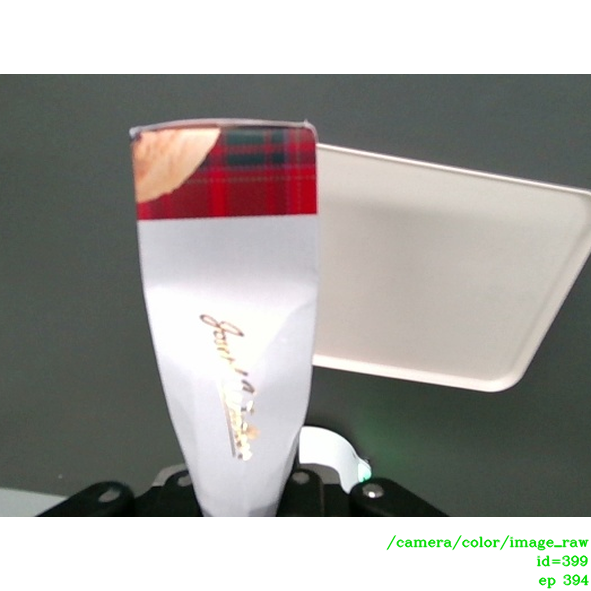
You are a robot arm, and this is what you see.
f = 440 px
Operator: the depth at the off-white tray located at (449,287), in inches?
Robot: 19.2 in.
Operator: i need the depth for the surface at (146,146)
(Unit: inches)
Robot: 3.2 in.
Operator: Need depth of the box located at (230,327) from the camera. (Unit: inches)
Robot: 3.4 in.
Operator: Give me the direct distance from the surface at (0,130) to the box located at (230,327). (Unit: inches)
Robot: 18.3 in.
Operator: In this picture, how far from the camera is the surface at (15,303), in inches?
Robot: 20.1 in.
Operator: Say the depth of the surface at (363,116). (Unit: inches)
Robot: 15.9 in.
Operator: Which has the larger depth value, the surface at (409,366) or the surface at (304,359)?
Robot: The surface at (409,366).
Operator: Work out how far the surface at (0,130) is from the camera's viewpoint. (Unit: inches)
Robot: 16.5 in.
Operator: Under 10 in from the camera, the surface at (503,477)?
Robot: No.
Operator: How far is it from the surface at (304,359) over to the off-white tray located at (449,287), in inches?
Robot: 16.8 in.
